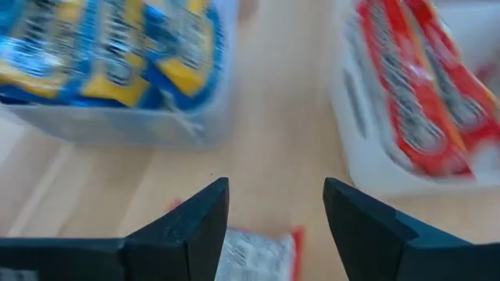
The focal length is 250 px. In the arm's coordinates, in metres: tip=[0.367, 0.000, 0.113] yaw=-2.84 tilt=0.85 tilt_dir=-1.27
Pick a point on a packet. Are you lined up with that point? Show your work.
Packet: at (258, 251)
Spot straight below the gripper: (265, 232)
Gap right in the image ~ -0.007 m
Gap up in the image ~ -0.018 m
Image right, in the arm's axes = (cos(yaw), sin(yaw)) = (cos(-2.84), sin(-2.84)) = (-0.955, -0.297)
Image up, in the arm's axes = (-sin(yaw), cos(yaw)) = (0.297, -0.955)
Move = gap right * image right + gap up * image up = -0.007 * (-0.955, -0.297) + (-0.018) * (0.297, -0.955) = (0.001, 0.019) m
Goal = tip + move = (0.367, 0.000) + (0.001, 0.019) = (0.368, 0.019) m
Length of the move = sqrt(0.001**2 + 0.019**2) = 0.019 m
Lined up (within 0.02 m)? 0.019 < 0.02, so yes
